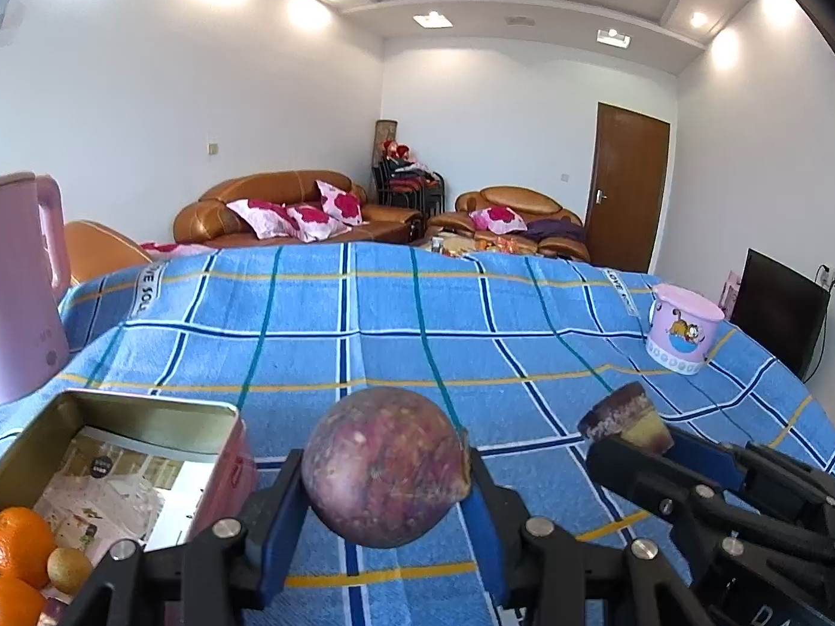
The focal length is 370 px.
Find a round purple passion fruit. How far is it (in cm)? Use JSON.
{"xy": [385, 467], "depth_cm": 9.0}
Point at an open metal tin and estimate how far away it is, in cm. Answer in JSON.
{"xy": [143, 411], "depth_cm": 18.8}
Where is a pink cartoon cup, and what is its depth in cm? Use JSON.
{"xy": [684, 330], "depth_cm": 31.1}
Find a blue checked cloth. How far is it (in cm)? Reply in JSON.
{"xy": [394, 345], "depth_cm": 33.4}
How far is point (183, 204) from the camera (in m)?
2.112
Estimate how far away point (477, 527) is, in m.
0.089
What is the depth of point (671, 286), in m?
0.354
